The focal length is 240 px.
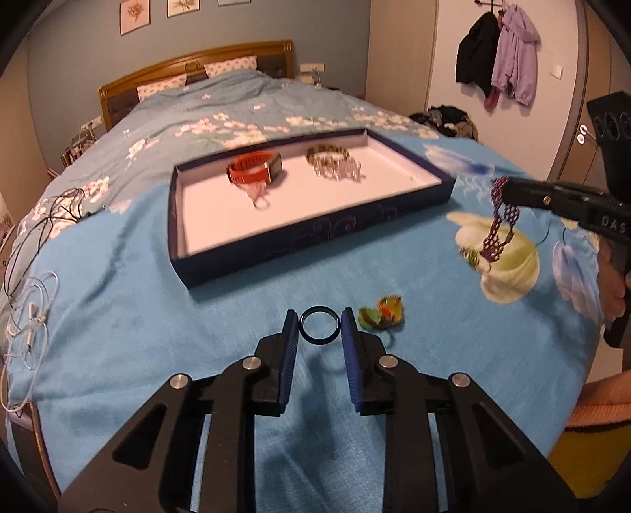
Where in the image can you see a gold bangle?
[327, 148]

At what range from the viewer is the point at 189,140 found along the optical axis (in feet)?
1.646

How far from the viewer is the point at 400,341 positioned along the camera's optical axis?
0.145 metres

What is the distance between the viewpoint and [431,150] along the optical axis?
38.5cm

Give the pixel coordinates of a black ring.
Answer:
[319, 341]

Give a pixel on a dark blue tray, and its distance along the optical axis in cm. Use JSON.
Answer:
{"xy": [309, 234], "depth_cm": 19.3}

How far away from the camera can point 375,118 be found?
2.726 feet

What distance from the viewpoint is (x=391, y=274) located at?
0.185 metres

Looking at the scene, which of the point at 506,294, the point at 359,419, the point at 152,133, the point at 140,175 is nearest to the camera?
the point at 359,419

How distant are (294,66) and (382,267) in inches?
96.81

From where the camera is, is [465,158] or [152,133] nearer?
[465,158]

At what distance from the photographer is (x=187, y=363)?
0.418 ft

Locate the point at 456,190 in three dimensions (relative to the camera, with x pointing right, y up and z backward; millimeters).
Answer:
(191, 89, -288)

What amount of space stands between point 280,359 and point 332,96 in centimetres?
133.8

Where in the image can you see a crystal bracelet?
(338,170)

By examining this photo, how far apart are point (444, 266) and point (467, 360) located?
0.086 meters

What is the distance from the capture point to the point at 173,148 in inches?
18.74

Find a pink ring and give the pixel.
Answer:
[260, 201]

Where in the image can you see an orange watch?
[254, 171]

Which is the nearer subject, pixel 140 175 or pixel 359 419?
pixel 359 419

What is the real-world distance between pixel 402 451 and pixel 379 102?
2756 mm

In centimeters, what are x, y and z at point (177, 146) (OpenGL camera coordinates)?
(-34.6, 26.6, -48.2)

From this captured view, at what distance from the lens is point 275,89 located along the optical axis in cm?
139.7
